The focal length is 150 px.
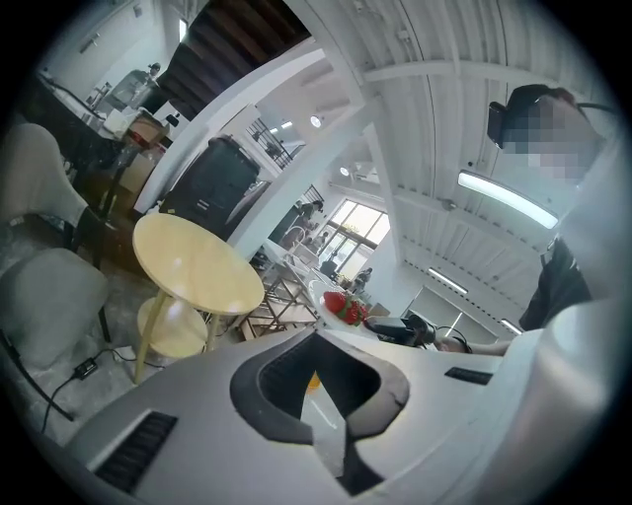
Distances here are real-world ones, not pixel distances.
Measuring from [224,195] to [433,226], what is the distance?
334.7 cm

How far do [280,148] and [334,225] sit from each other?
4.097 m

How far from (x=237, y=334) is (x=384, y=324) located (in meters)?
1.316

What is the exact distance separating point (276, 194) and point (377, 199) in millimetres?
5609

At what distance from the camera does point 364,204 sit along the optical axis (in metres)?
6.102

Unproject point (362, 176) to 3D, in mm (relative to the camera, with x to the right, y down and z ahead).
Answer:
(1970, -3239, 5738)

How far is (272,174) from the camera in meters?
5.626

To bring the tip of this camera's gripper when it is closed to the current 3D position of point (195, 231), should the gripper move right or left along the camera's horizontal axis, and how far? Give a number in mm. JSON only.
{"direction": "left", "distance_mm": 576}

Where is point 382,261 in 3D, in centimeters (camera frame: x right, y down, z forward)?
(243.7, 33.6, 520.0)

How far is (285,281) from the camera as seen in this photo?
108.9 cm

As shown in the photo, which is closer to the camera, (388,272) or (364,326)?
(364,326)

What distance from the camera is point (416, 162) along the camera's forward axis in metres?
1.626

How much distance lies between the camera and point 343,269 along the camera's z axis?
18.238 feet

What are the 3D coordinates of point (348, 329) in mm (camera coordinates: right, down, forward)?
(45, 108, 193)

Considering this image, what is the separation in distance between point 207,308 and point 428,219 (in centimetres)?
327.3

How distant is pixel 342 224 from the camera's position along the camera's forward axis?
245.85 inches

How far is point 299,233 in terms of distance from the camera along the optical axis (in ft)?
6.122

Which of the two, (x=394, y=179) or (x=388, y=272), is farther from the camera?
(x=388, y=272)

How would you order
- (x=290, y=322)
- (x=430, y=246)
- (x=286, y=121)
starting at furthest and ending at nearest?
(x=286, y=121) → (x=430, y=246) → (x=290, y=322)

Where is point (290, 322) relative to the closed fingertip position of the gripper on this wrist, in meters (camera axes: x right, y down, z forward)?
(-0.198, 0.471, 0.949)

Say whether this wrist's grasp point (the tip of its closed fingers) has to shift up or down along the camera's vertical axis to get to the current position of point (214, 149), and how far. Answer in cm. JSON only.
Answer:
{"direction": "up", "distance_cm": 89.8}

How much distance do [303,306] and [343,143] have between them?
1.765m

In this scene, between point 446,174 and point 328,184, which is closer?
point 446,174

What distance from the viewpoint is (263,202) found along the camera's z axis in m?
1.168

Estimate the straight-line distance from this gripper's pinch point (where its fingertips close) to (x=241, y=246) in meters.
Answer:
1.209

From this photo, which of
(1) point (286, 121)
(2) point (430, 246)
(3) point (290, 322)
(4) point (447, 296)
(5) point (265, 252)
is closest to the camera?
(3) point (290, 322)

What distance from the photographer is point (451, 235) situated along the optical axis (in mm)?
2217
